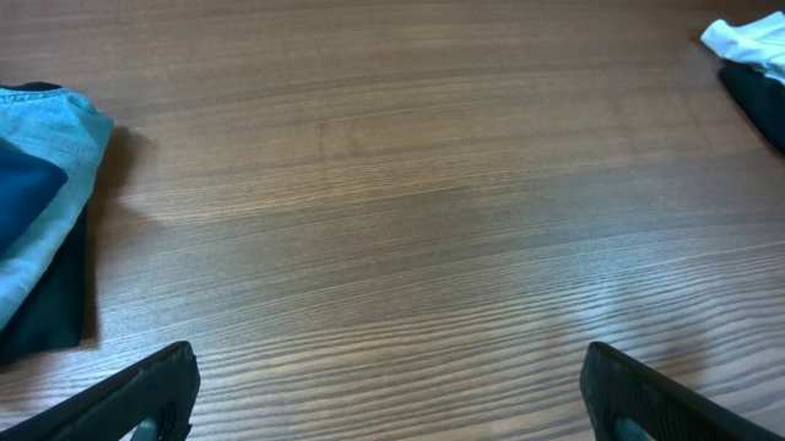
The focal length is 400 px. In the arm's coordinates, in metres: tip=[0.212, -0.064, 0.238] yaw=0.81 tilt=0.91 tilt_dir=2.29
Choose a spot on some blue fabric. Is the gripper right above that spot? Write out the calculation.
Blue fabric: pixel (55, 128)
Going straight down, the gripper lands at: (356, 398)
Offset right in the image ≈ -0.258 m
Offset up in the image ≈ 0.199 m
Image right, in the arm's axes = (cos(yaw), sin(yaw)) = (cos(0.81), sin(0.81)) = (0.689, 0.724)
Image up, in the arm's axes = (-sin(yaw), cos(yaw)) = (-0.724, 0.689)
Move = offset right * image right + offset up * image up = -0.258 * (0.689, 0.724) + 0.199 * (-0.724, 0.689) = (-0.322, -0.050) m
New position = tip + move = (0.212, -0.064) + (-0.322, -0.050) = (-0.110, -0.114) m
Length of the move = sqrt((-0.322)^2 + (-0.050)^2) = 0.326 m
Lined up (within 0.02 m)? 0.326 >= 0.02, so no
